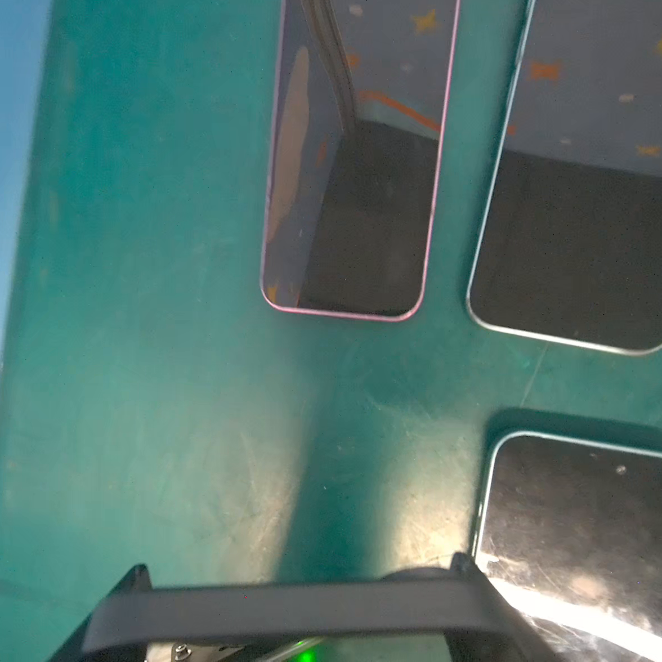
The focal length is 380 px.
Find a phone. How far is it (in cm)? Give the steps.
Position in the image: (366, 44)
Edge pixels: (271, 141), (440, 155)
Span in pixels = √((440 − 271)² + (155 − 141)²) = 170 px
Real span ≈ 7.3 cm
Distance = focal length × real span / span in pixels = 380 × 7.3 / 170 = 16.3 cm
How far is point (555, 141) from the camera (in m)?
0.144
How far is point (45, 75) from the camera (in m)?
0.202
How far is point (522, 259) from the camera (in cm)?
15.0
